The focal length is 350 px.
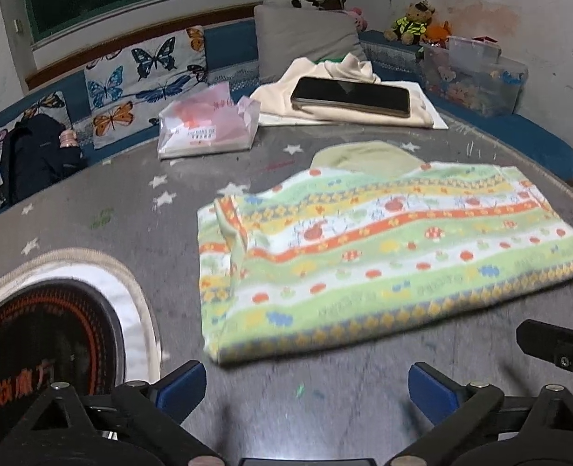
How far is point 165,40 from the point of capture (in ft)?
4.671

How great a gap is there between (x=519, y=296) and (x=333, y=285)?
142 millimetres

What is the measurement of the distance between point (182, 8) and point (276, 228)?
7.703 feet

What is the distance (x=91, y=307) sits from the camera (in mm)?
248

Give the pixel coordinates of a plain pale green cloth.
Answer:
(366, 159)

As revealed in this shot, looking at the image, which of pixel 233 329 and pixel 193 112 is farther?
pixel 193 112

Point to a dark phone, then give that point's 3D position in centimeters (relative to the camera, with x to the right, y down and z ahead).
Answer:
(352, 98), at (8.8, -18.9, 45.3)

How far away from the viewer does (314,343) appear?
7.31 inches

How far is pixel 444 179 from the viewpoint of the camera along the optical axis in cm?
29.6

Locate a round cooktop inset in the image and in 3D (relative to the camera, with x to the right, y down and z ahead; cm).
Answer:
[26, 387], at (-20.5, 10.9, 19.2)

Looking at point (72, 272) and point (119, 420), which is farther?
point (72, 272)

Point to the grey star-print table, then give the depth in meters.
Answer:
[128, 215], 0.333 meters

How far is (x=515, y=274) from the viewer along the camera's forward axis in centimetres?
19.6

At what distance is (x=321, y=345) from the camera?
0.188 m

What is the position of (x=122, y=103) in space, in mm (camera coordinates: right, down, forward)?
(-769, -627, 1427)

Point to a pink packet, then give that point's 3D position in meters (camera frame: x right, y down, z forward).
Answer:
(208,124), at (-0.094, -0.131, 0.396)

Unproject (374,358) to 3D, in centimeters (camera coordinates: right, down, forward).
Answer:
(5.1, 7.3, 18.8)

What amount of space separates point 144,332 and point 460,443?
8.41 inches

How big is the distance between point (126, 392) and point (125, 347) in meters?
0.149

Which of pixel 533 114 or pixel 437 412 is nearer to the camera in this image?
pixel 437 412

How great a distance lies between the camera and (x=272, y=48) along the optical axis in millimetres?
1611

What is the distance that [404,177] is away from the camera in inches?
11.94
